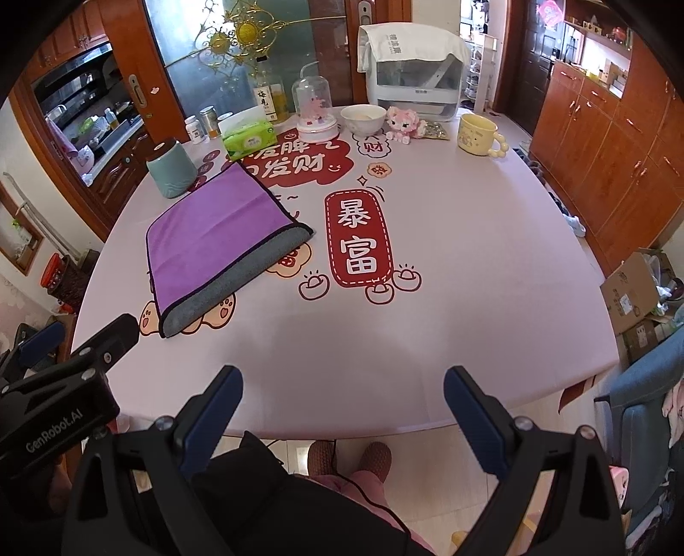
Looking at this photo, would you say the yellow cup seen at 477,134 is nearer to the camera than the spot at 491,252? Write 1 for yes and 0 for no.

0

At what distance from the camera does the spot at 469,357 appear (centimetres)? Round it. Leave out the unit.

31

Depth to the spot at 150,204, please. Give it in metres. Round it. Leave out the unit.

0.54

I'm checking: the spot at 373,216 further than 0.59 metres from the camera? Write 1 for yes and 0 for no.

0

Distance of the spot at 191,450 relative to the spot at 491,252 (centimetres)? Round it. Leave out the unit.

45

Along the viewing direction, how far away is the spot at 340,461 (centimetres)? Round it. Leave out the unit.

87

